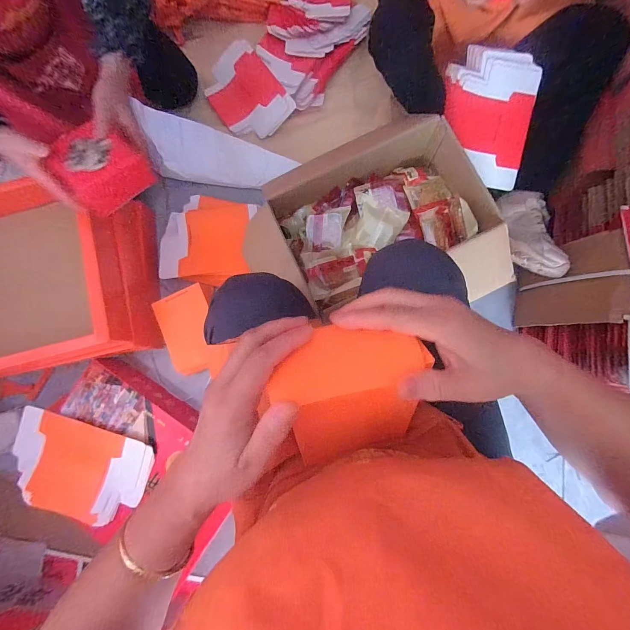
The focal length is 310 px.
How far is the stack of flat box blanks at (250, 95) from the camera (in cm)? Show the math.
Opposite edges: (218, 60), (275, 132)
Real size ≈ 25.3 cm
Size in pixels = √((275 − 218)² + (132 − 60)²) = 92 px
Distance from the camera = focal length × real size ÷ size in pixels = 310 × 25.3 ÷ 92 = 85.2 cm
